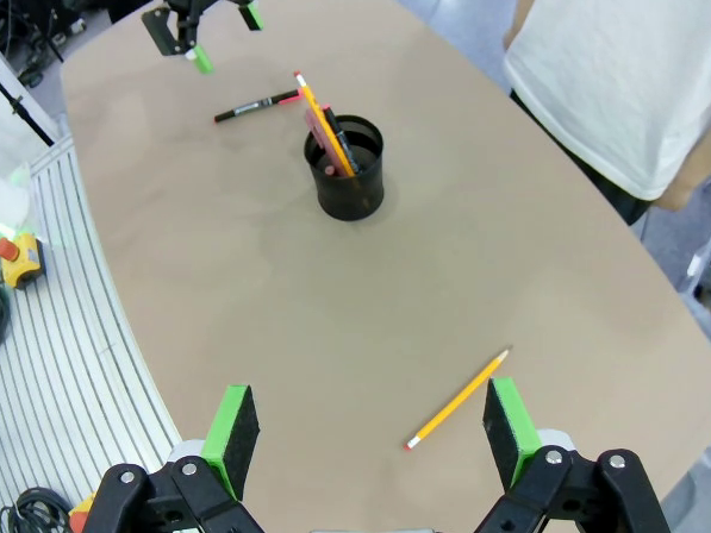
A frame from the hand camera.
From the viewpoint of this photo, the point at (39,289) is 667 mm away.
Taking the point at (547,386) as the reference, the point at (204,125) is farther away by 157 mm.
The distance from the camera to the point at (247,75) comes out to 618 mm.
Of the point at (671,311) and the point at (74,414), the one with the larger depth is the point at (74,414).
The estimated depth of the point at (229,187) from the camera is 547 mm.
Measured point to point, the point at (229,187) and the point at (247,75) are 207 mm apart.
